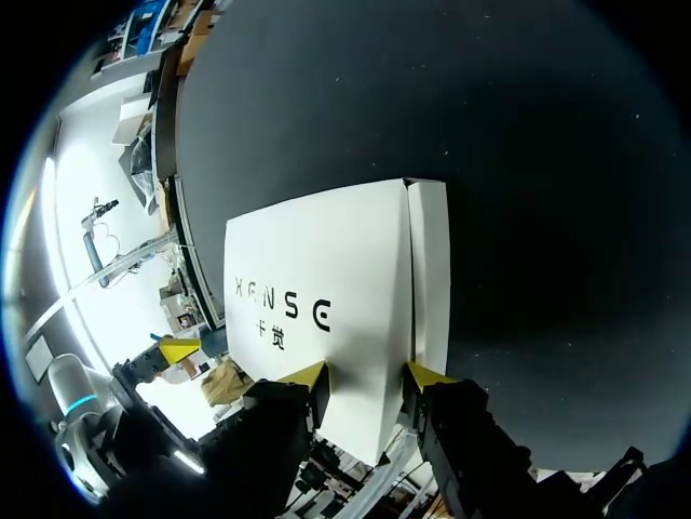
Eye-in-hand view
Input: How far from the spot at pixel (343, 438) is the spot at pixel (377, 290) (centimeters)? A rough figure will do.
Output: Close to 9 centimeters.
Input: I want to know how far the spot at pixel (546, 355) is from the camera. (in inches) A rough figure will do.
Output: Looks like 4 inches.
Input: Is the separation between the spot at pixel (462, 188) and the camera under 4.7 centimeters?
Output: no
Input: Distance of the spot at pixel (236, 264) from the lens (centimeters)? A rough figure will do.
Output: It's about 18 centimeters away.
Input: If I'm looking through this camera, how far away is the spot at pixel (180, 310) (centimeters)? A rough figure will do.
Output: Depth: 229 centimeters.
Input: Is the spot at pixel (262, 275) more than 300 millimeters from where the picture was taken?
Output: no
